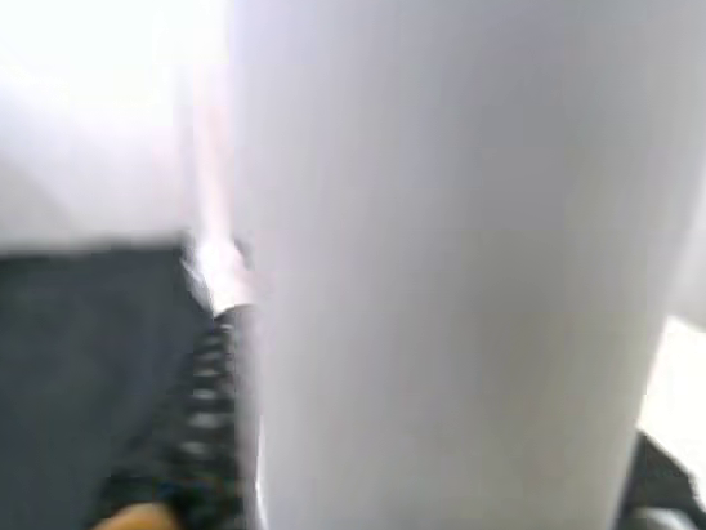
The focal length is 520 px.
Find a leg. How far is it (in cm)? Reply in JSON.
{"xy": [445, 303], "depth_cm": 5.3}
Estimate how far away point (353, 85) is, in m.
0.049
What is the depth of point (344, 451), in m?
0.062
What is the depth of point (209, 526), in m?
0.066
